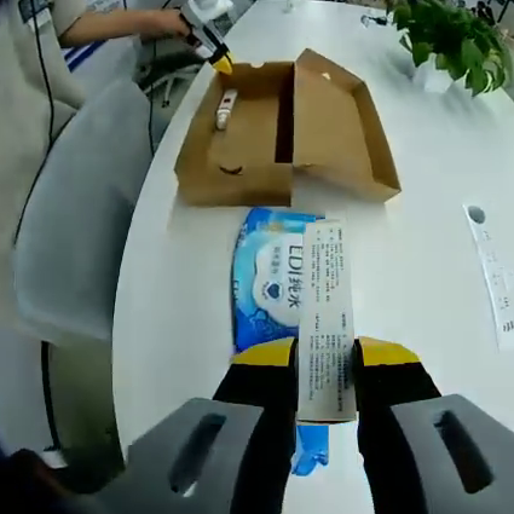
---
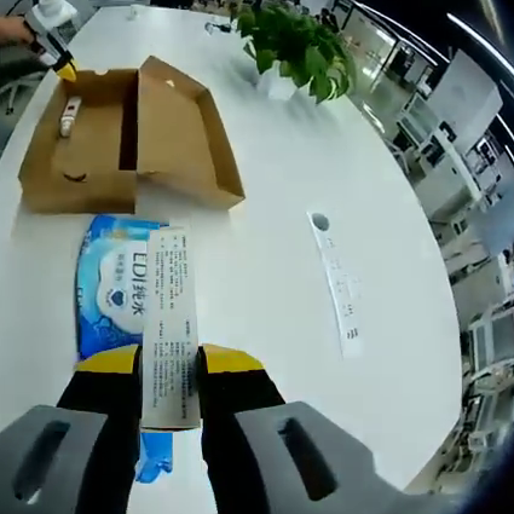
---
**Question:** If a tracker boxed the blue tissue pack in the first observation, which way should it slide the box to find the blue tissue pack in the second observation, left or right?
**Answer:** left

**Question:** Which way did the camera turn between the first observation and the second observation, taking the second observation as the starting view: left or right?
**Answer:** left

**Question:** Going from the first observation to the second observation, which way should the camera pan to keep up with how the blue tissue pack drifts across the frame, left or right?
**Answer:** left

